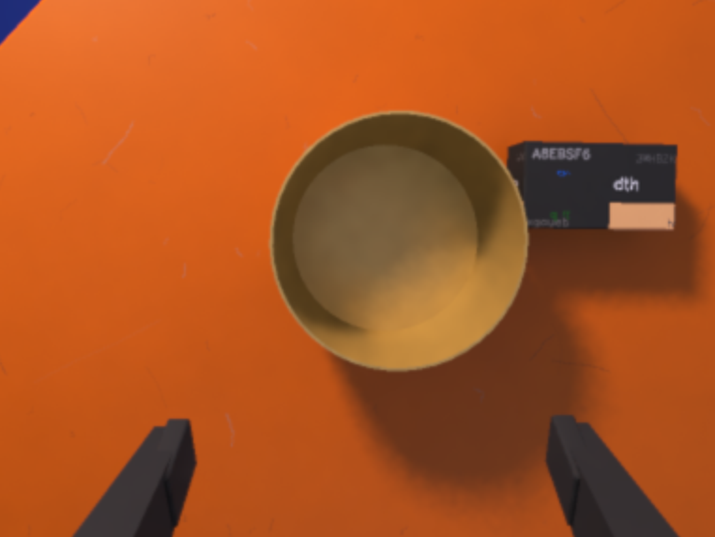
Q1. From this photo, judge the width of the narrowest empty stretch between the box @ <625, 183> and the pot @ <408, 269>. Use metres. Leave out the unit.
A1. 0.008

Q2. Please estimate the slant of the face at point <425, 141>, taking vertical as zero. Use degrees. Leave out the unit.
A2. 14

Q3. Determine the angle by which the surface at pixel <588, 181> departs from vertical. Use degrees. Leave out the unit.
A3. 90

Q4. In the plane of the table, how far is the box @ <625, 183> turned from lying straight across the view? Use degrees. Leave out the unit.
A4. 1

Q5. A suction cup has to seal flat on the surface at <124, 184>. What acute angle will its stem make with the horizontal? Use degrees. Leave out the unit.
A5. 90

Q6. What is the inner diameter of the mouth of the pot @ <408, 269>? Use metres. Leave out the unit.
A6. 0.104

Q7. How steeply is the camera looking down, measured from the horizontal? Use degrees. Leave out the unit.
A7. 84

